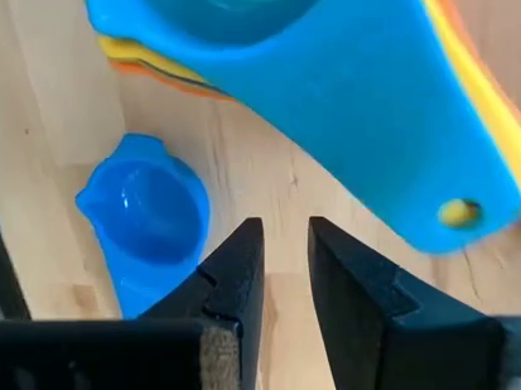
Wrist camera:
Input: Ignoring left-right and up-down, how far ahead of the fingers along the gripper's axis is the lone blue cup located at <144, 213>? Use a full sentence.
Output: The forward offset of the lone blue cup located at <144, 213> from the gripper's fingertips along the gripper's axis is 0.068 m.
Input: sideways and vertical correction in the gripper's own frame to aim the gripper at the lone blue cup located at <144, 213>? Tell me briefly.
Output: Shift 0.059 m left and 0.030 m down.
